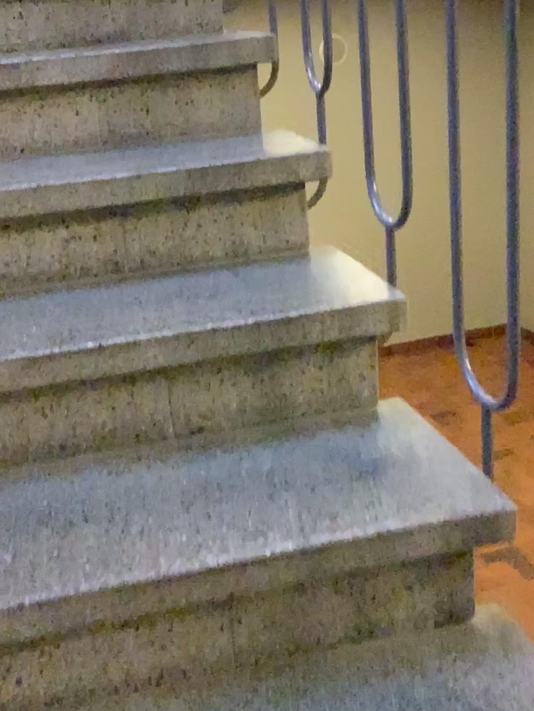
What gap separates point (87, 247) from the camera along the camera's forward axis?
62.9 inches

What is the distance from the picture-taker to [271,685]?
118 centimetres

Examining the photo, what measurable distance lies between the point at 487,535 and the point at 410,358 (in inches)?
15.4

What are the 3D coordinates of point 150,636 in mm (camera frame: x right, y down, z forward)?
(-132, 318, 1180)

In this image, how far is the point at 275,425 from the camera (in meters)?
1.44

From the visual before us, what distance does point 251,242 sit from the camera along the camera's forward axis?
166 cm

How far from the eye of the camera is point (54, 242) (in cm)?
159

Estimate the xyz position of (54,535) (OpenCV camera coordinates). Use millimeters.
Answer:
(-245, 208, 1188)

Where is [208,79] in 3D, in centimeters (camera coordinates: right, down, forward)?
(-11, -50, 184)

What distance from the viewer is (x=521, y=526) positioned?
49.6 inches

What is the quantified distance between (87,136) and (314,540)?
99cm

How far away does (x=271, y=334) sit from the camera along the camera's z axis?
1.37 meters

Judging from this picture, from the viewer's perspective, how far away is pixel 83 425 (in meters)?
1.38

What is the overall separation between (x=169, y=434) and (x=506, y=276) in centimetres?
50

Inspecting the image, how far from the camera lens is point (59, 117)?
184 centimetres

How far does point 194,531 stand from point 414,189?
0.56m
